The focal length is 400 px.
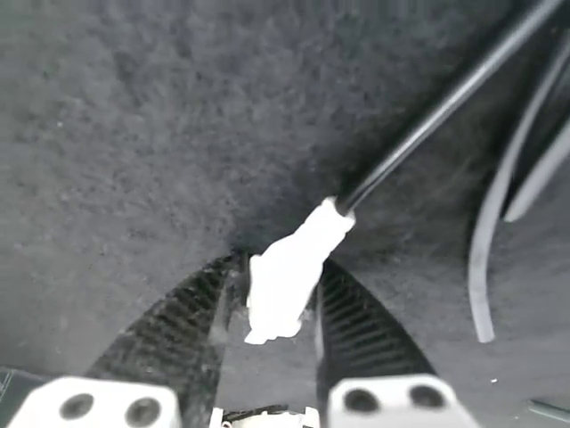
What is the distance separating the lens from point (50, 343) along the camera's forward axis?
0.600ft

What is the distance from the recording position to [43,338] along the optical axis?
179 mm

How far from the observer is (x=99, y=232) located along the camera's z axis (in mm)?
111

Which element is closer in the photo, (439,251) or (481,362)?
(439,251)

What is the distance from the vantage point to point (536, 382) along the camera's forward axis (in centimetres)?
16.5

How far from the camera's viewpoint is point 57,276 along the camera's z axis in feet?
0.442

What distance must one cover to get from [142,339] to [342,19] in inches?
2.97

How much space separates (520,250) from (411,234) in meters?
0.026

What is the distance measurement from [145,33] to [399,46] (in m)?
0.041

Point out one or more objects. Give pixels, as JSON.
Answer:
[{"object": "small white plug", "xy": [283, 289]}]

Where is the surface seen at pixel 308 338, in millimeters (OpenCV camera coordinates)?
(11, 49, 154)

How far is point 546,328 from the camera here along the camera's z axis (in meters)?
0.130

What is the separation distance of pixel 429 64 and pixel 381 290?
0.076 metres

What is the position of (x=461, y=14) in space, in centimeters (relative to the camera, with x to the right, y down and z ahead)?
(2.7, -2.9, 6.1)

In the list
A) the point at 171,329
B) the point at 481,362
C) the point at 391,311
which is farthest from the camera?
the point at 481,362

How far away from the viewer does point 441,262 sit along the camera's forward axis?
0.364 feet

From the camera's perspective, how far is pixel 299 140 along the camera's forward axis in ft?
0.264

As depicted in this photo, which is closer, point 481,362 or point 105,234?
point 105,234
